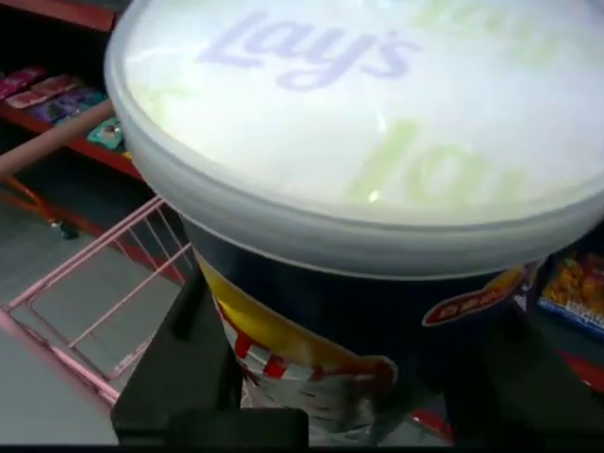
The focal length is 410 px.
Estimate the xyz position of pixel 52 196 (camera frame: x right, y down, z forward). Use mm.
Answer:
(-1012, -119, 1665)

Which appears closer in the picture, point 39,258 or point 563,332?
point 563,332

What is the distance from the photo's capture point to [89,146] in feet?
3.76

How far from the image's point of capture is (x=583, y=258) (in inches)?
32.16

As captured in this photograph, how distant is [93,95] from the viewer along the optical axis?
1352 millimetres

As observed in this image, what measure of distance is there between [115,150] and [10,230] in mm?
990

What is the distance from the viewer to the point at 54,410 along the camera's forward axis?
4.083 ft

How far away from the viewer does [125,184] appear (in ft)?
5.38

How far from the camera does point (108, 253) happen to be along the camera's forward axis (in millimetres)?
1582

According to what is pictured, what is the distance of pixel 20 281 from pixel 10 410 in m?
0.51

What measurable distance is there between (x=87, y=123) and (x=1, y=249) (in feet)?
4.52

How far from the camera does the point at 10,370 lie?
133.5 cm

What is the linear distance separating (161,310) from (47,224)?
75.3cm

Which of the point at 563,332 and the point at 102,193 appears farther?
the point at 102,193

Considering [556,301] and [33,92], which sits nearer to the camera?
[556,301]

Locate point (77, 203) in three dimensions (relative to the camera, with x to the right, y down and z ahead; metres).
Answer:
(-0.890, -0.091, 1.632)

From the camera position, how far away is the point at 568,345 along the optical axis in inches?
28.40
